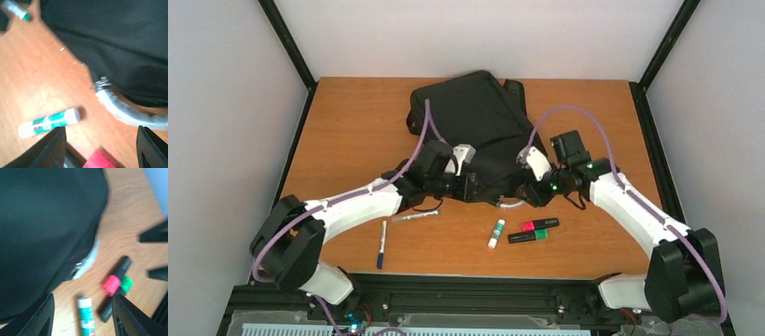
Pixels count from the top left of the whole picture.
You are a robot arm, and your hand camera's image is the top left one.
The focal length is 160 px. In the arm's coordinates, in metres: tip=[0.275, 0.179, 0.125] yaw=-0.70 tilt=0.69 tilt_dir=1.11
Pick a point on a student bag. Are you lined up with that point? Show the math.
Student bag: pixel (152, 35)
Going straight down, the gripper lands at: (118, 124)
Offset right in the image ≈ 0.038 m
Offset up in the image ≈ 0.076 m
Image right, in the arm's axes = (cos(yaw), sin(yaw)) = (cos(-0.70), sin(-0.70)) = (0.765, -0.644)
Image up, in the arm's axes = (-sin(yaw), cos(yaw)) = (0.644, 0.765)
Move = offset right * image right + offset up * image up = 0.038 * (0.765, -0.644) + 0.076 * (0.644, 0.765) = (0.078, 0.034) m
Goal = tip + move = (0.275, 0.179) + (0.078, 0.034) = (0.353, 0.213) m
Distance to move = sqrt(0.078^2 + 0.034^2) = 0.085 m
Lined up (within 0.02 m)? 0.085 >= 0.02, so no
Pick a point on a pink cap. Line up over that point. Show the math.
Pink cap: pixel (100, 164)
Going straight down, the gripper lands at: (118, 124)
Offset right in the image ≈ -0.020 m
Offset up in the image ≈ -0.046 m
Image right, in the arm's axes = (cos(yaw), sin(yaw)) = (cos(-0.70), sin(-0.70)) = (0.765, -0.644)
Image up, in the arm's axes = (-sin(yaw), cos(yaw)) = (0.644, 0.765)
Move = offset right * image right + offset up * image up = -0.020 * (0.765, -0.644) + (-0.046) * (0.644, 0.765) = (-0.045, -0.022) m
Goal = tip + move = (0.275, 0.179) + (-0.045, -0.022) = (0.230, 0.157) m
Distance to move = sqrt((-0.045)^2 + (-0.022)^2) = 0.050 m
Lined up before the move (within 0.02 m)? 0.050 >= 0.02, so no
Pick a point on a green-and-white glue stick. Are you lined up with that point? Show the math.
Green-and-white glue stick: pixel (48, 122)
Going straight down, the gripper lands at: (118, 124)
Offset right in the image ≈ -0.087 m
Offset up in the image ≈ 0.001 m
Image right, in the arm's axes = (cos(yaw), sin(yaw)) = (cos(-0.70), sin(-0.70)) = (0.765, -0.644)
Image up, in the arm's axes = (-sin(yaw), cos(yaw)) = (0.644, 0.765)
Move = offset right * image right + offset up * image up = -0.087 * (0.765, -0.644) + 0.001 * (0.644, 0.765) = (-0.066, 0.057) m
Goal = tip + move = (0.275, 0.179) + (-0.066, 0.057) = (0.209, 0.236) m
Distance to move = sqrt((-0.066)^2 + 0.057^2) = 0.087 m
Lined up (within 0.02 m)? 0.087 >= 0.02, so no
